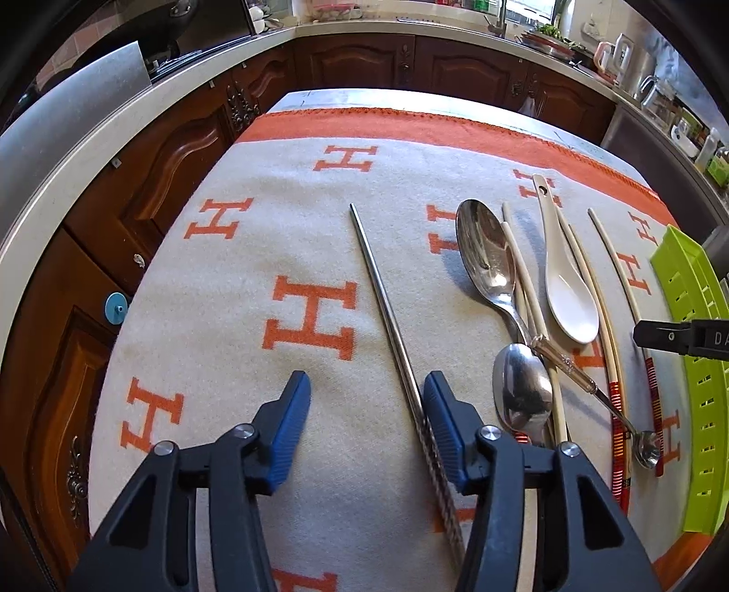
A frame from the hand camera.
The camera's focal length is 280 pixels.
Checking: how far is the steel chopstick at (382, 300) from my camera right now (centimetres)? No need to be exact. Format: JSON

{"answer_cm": 15}

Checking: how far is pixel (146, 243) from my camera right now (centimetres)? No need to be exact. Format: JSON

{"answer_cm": 27}

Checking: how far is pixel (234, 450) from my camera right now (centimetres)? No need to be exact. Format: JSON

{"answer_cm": 7}

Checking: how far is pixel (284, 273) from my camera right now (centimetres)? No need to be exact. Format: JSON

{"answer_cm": 16}

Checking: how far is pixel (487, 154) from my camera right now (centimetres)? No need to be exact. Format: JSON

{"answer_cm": 22}

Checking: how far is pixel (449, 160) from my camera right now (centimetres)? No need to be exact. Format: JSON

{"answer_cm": 21}

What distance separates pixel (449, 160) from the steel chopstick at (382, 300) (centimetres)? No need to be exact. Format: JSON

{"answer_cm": 16}

